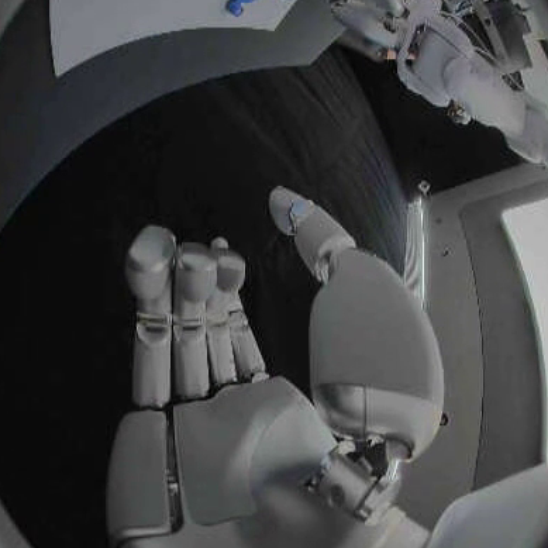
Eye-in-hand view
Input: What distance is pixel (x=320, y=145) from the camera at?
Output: 42.0 inches.
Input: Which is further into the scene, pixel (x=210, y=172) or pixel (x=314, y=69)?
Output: Pixel (x=314, y=69).
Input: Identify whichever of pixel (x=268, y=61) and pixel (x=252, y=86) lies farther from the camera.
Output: Pixel (x=252, y=86).
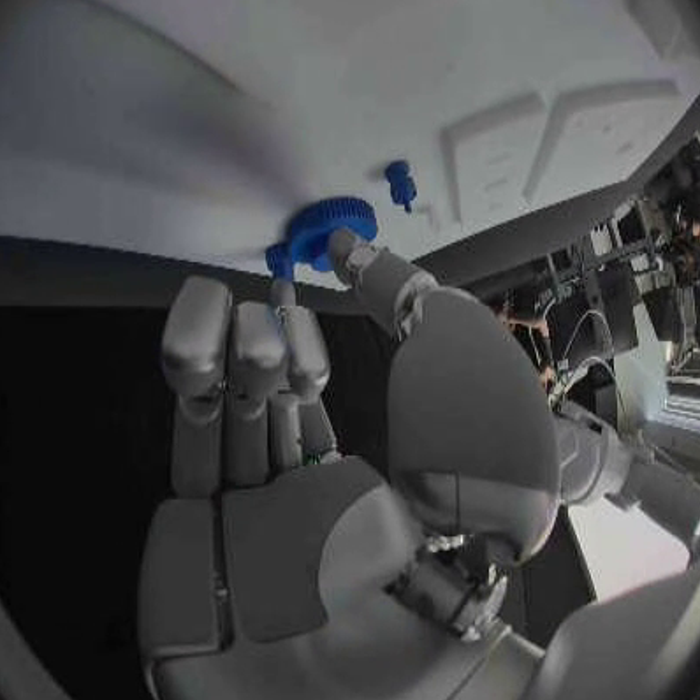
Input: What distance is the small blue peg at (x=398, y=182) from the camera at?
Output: 4.1 inches.
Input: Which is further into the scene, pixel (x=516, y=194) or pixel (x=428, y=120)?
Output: Pixel (x=516, y=194).
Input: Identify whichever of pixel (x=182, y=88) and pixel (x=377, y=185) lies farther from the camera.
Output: Pixel (x=377, y=185).
